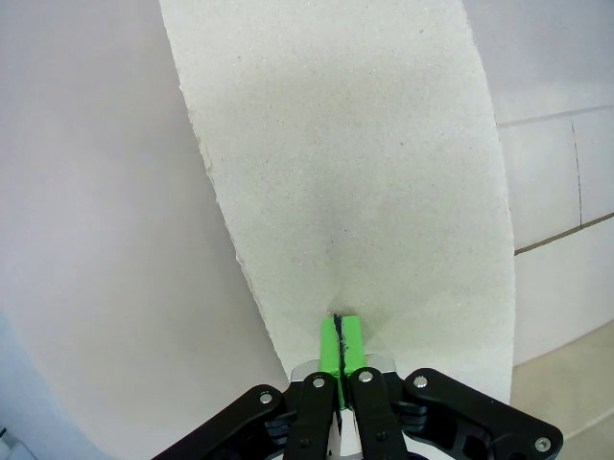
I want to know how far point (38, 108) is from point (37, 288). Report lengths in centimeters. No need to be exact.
15

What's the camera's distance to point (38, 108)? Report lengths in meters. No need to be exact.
0.19

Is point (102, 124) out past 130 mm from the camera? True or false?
true

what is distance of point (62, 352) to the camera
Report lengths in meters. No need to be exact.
0.25

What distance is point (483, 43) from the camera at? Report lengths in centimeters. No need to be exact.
20

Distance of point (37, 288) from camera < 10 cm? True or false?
false

